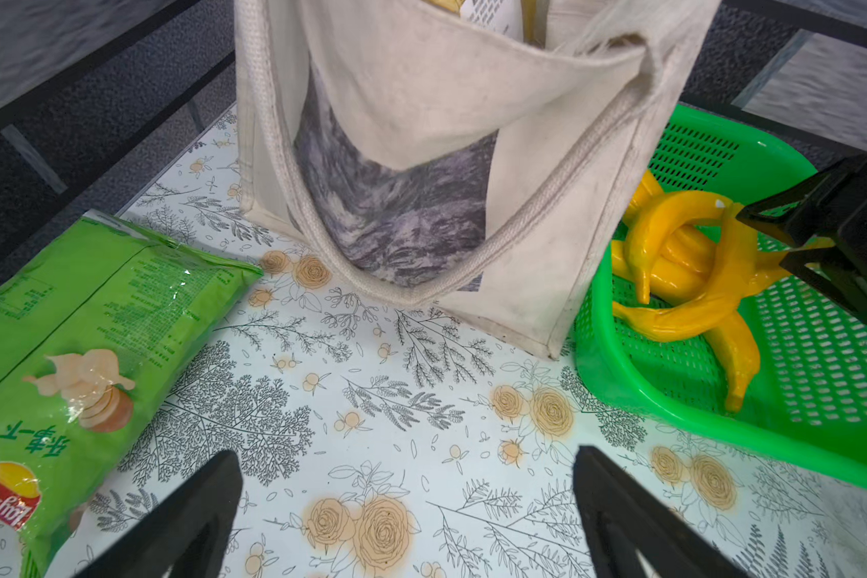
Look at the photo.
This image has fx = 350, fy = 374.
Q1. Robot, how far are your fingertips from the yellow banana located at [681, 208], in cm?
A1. 41.4 centimeters

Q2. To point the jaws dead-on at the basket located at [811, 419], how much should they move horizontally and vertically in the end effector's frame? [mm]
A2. right by 364 millimeters, down by 163 millimeters

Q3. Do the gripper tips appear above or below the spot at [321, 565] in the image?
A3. above

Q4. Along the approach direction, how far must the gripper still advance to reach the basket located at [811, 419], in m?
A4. 0.154 meters

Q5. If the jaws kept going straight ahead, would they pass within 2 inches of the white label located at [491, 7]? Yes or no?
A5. no

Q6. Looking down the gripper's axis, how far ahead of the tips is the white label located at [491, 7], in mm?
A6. 192 millimeters

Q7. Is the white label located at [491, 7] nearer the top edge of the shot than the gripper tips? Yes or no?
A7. yes

